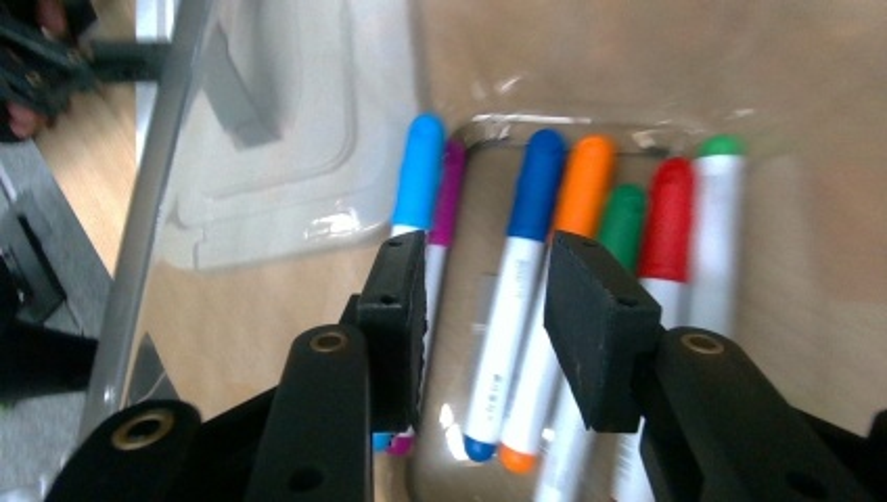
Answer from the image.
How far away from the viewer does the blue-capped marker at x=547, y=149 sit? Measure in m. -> The depth is 0.183m.
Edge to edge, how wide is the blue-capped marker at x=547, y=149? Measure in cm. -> It's about 1.3cm across.
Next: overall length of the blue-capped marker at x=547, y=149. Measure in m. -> 0.136m or so.
